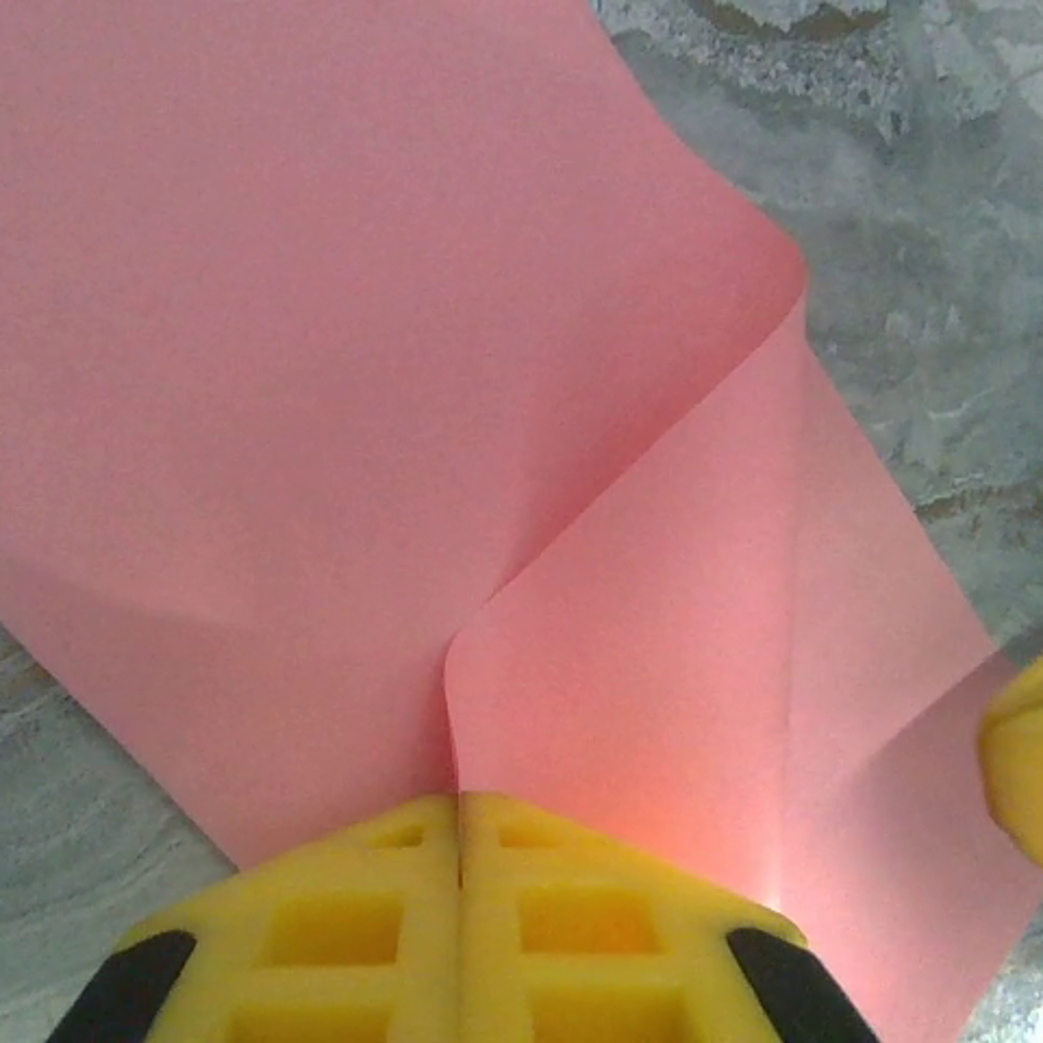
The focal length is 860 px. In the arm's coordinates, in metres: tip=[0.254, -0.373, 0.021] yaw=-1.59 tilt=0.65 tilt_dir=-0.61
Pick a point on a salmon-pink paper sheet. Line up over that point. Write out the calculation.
Salmon-pink paper sheet: pixel (298, 348)
Spot straight below the gripper: (443, 835)
Offset right in the picture: about -0.018 m
Offset up in the picture: about 0.054 m
Picture right, in the arm's axes = (cos(yaw), sin(yaw)) = (cos(-1.59), sin(-1.59)) = (-0.019, -1.000)
Picture up, in the arm's axes = (-sin(yaw), cos(yaw)) = (1.000, -0.019)
Move = offset right * picture right + offset up * picture up = -0.018 * (-0.019, -1.000) + 0.054 * (1.000, -0.019) = (0.054, 0.017) m
Goal = tip + move = (0.254, -0.373) + (0.054, 0.017) = (0.308, -0.356) m
Distance to move = sqrt(0.054^2 + 0.017^2) = 0.057 m
Lined up before the move (within 0.02 m)? 0.057 >= 0.02, so no
